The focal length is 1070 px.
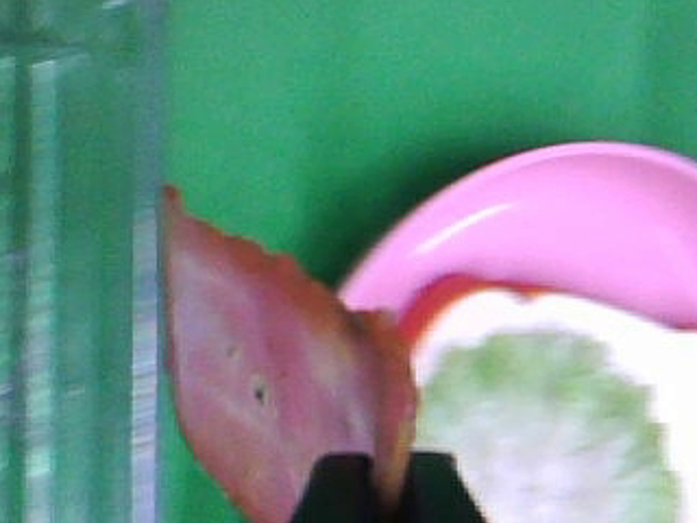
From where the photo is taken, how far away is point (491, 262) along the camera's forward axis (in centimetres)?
32.3

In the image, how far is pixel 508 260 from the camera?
0.326m

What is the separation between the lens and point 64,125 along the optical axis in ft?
0.912

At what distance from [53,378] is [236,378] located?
0.143 metres

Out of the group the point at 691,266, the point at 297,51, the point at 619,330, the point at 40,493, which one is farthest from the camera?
the point at 691,266

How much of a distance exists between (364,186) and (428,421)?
0.233 ft

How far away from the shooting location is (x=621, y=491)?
326 millimetres

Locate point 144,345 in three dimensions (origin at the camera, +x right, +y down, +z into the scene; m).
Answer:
(-0.053, 0.022, 0.280)

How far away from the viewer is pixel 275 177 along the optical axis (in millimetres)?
303

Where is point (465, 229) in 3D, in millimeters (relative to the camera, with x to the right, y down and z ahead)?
(34, -9, 312)

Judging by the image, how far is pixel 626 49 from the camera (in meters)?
0.356

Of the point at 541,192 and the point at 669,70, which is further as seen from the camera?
the point at 669,70

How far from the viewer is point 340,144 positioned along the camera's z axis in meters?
0.312

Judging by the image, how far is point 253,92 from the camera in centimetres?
30.1

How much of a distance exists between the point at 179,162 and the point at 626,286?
15.2cm

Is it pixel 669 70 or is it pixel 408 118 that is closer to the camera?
pixel 408 118

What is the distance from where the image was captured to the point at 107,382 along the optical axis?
10.97 inches

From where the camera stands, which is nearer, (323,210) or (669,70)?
(323,210)

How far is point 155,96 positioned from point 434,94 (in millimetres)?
92

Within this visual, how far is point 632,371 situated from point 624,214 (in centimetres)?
5.0

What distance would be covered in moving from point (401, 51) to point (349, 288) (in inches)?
3.15

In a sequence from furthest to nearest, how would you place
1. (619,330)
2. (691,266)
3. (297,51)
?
(691,266), (619,330), (297,51)

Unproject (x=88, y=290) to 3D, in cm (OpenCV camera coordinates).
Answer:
(-6.7, 0.8, 28.0)
